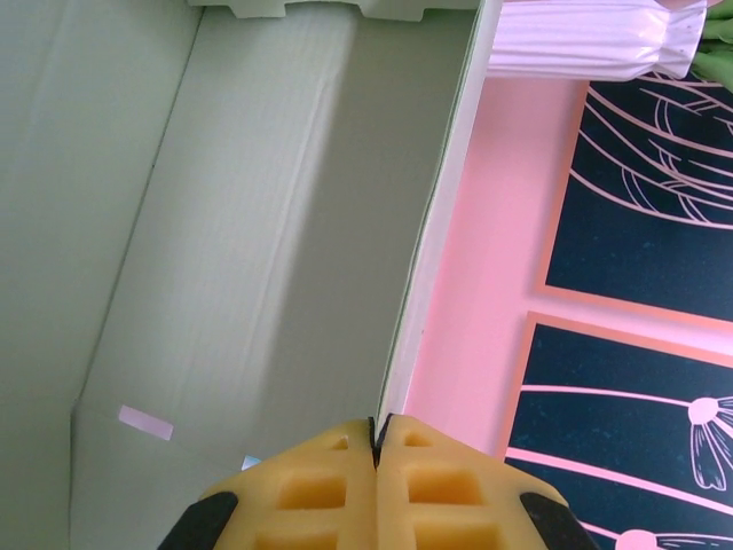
For this image, determine the depth of point (597,22).
33.9 centimeters

Straight-line distance, point (614,331) to point (598,282)?
5.4 centimeters

I'd like the distance from the camera to point (551,246).
50.0 centimeters

camera distance: point (450,472) less than point (715,306)?
yes

From the camera, how far is point (517,313)?
50.4 centimeters

Measure how far point (551,246) and point (597,22) are from each other.
22.8 centimeters

What distance is there between point (517,313) and point (450,472)?
46.2 centimeters

What is the distance between the camera and point (598,282)?
48.0 centimeters

